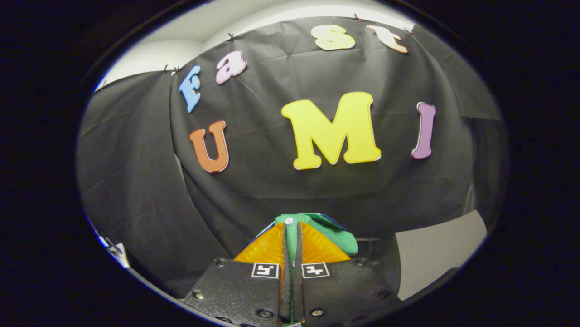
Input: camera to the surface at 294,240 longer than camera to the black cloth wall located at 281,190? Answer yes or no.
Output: No.
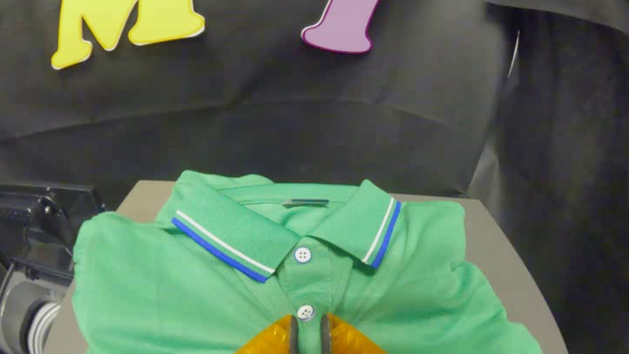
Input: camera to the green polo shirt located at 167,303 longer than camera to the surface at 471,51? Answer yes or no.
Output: No.
